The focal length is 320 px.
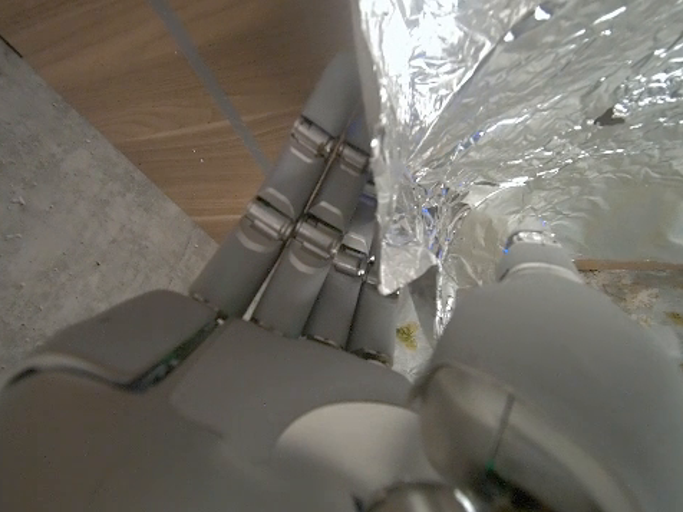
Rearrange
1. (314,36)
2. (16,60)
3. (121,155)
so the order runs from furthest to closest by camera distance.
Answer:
(121,155) > (16,60) > (314,36)

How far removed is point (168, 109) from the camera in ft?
1.339

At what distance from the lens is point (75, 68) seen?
385 mm

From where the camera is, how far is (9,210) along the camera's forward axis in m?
0.386

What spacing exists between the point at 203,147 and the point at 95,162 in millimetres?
169

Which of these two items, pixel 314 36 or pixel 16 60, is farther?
pixel 16 60

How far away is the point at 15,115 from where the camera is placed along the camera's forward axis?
0.389 m

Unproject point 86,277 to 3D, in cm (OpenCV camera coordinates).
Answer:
(-37.2, 2.9, 46.4)

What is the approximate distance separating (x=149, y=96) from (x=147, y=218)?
0.717 ft

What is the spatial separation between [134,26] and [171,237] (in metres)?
0.341

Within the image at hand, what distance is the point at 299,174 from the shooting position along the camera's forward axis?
0.101 meters

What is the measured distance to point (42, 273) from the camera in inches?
16.34

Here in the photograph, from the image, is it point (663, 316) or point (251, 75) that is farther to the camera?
point (663, 316)

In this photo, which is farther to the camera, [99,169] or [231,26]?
[99,169]

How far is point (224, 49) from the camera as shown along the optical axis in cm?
33.0

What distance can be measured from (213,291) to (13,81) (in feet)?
1.666

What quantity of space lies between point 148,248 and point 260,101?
339mm

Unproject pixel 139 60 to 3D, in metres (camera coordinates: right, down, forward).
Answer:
(-0.224, -0.200, 0.360)

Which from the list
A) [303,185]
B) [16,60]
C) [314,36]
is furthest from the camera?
[16,60]

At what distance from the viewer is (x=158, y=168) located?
514 mm

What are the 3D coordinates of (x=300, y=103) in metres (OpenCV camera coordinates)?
(-0.046, -0.159, 0.366)

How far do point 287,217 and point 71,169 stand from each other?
0.506m

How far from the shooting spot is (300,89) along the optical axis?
35.1 centimetres
